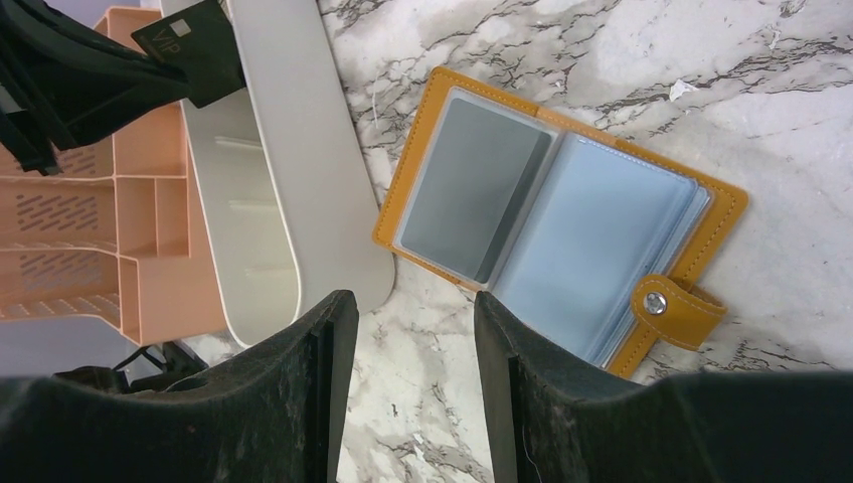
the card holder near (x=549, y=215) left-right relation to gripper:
Right.
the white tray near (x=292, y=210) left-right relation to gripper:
Left.
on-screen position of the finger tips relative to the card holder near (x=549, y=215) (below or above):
Below.
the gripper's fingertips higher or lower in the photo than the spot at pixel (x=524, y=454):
Higher.
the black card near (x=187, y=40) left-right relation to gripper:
Left.
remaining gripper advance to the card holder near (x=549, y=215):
0.070 m.
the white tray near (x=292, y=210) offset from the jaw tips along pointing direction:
0.094 m.
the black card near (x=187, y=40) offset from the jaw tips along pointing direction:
0.198 m.
